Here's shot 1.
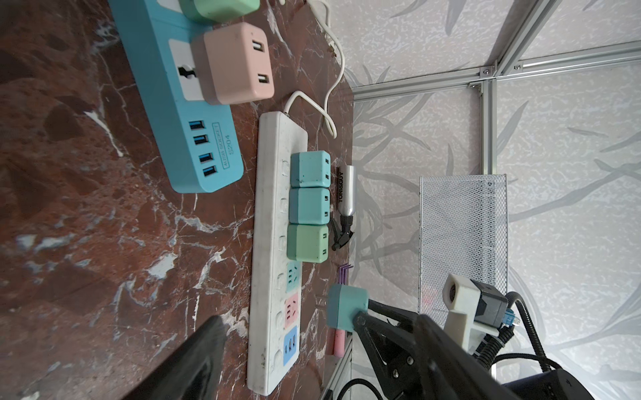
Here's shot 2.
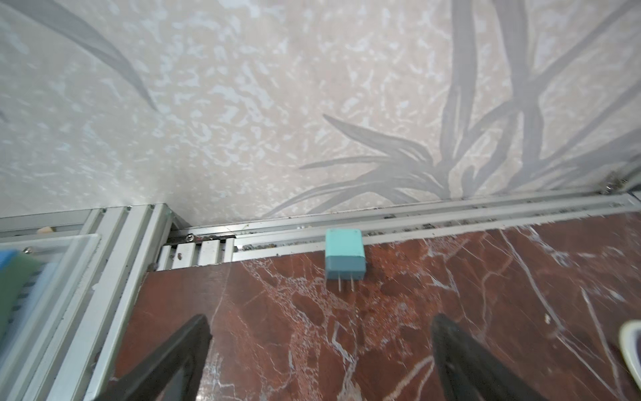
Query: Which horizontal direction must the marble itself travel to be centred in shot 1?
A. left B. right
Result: B
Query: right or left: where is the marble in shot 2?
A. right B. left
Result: A
